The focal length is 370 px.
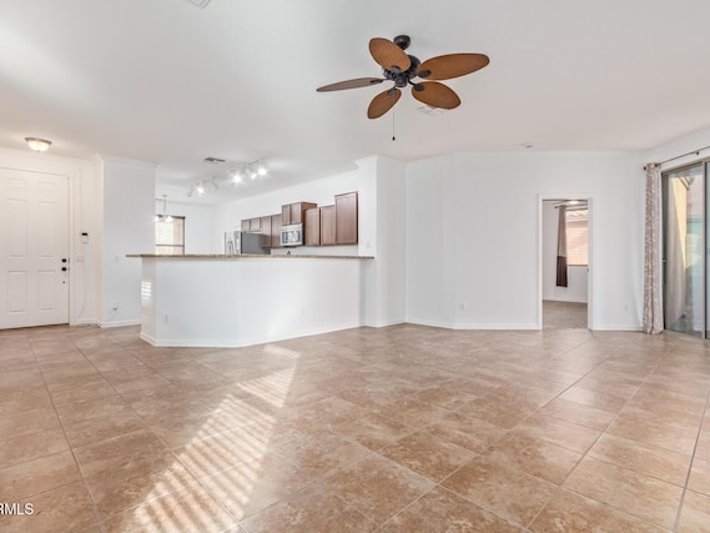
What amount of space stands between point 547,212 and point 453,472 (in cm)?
913

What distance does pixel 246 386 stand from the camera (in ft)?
10.1

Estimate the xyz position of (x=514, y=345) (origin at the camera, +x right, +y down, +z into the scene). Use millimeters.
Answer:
(2018, 995, 4726)

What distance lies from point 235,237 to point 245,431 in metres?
6.93

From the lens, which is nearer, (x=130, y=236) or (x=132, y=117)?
(x=132, y=117)

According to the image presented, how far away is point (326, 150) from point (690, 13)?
4070 millimetres

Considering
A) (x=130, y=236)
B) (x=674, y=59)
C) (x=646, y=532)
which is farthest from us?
(x=130, y=236)

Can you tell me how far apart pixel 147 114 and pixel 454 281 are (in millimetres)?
4750

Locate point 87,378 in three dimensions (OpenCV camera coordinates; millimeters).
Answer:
(-2402, 1009, 3241)

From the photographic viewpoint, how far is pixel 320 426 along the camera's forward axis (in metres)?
2.36

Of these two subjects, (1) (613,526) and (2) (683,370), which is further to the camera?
(2) (683,370)

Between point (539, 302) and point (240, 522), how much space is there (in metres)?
5.42

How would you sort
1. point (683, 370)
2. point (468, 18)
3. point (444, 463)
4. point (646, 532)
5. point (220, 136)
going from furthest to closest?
1. point (220, 136)
2. point (683, 370)
3. point (468, 18)
4. point (444, 463)
5. point (646, 532)

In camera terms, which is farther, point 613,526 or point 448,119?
point 448,119

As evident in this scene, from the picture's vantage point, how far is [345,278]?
5.91 meters

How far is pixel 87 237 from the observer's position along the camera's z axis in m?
5.97

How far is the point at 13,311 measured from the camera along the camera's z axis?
5446 millimetres

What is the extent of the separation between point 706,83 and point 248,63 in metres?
4.20

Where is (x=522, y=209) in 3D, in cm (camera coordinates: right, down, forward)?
(260, -89, 582)

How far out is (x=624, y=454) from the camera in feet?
6.80

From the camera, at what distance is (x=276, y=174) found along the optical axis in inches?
278

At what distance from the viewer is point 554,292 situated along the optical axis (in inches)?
378

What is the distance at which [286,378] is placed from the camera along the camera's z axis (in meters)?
3.31
